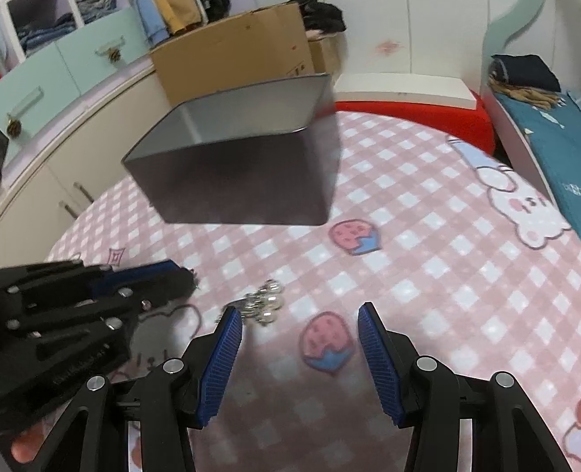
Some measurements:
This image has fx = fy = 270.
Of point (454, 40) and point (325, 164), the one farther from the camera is point (454, 40).
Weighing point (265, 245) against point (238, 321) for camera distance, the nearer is point (238, 321).
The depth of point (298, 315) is 5.5 inches.
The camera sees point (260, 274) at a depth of 6.4 inches.
